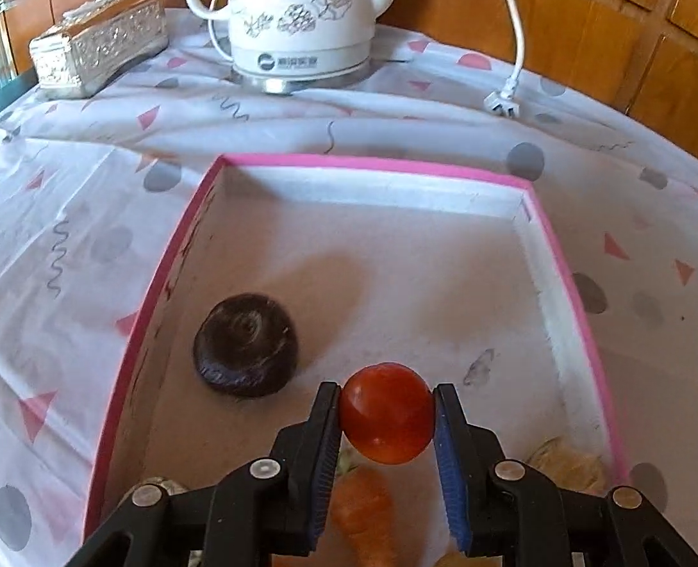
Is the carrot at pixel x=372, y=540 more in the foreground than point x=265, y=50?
Yes
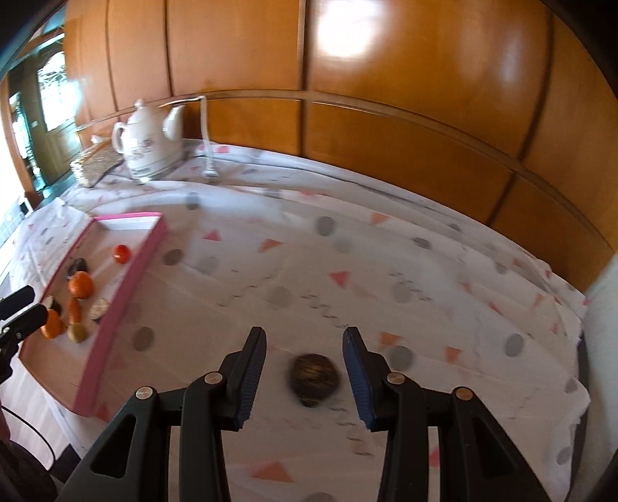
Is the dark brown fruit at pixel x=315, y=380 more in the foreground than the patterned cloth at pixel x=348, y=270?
Yes
